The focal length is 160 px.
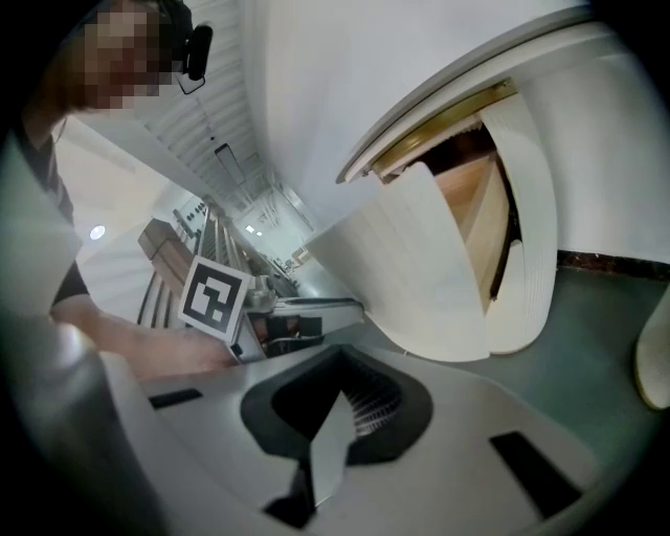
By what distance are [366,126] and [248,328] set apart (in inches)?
43.06

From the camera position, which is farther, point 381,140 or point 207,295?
point 381,140

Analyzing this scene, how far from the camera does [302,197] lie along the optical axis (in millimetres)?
2618

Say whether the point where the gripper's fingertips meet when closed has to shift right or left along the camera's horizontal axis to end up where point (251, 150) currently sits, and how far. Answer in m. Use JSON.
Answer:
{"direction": "left", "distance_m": 1.655}

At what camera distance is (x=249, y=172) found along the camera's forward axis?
274.8 centimetres

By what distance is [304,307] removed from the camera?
16.0 cm

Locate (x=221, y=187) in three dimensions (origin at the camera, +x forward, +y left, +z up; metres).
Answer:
(2.596, 2.461, 1.674)

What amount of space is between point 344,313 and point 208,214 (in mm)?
2493

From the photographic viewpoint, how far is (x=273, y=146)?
1.823m

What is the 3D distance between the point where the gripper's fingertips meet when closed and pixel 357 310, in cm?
8.1

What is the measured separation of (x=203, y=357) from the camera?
0.111 metres

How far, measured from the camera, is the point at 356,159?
8.79 inches

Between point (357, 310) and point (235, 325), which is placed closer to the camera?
point (235, 325)

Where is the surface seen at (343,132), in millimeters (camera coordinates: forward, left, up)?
(880, -26, 934)

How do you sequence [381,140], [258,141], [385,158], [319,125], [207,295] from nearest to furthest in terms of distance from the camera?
1. [207,295]
2. [381,140]
3. [385,158]
4. [319,125]
5. [258,141]

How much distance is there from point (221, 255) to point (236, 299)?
1.494 metres

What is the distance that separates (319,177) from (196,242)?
425.5 cm

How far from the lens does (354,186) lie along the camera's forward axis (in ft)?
4.254

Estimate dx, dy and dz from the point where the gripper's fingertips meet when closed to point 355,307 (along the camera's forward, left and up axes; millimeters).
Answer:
(76, -25, 7)

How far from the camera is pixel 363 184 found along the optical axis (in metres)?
1.178

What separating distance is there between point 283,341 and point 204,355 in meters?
0.081

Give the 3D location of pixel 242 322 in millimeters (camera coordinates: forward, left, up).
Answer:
(122, 86, -48)

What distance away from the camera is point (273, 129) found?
145.5cm

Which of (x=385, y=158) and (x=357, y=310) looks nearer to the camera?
(x=357, y=310)

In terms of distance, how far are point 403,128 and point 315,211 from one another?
2.690m

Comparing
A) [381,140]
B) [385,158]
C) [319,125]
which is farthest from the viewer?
[319,125]
